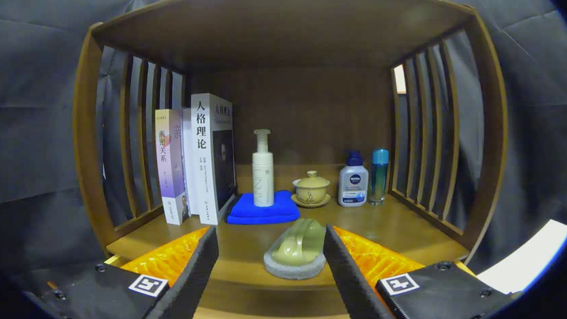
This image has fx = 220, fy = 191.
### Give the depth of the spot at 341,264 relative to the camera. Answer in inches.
4.1 in

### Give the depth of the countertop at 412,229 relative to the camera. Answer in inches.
12.8 in

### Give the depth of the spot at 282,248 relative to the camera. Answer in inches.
9.7 in

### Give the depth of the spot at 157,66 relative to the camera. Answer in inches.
14.9 in

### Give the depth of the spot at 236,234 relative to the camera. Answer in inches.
13.8 in

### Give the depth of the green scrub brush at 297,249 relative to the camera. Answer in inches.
9.5 in

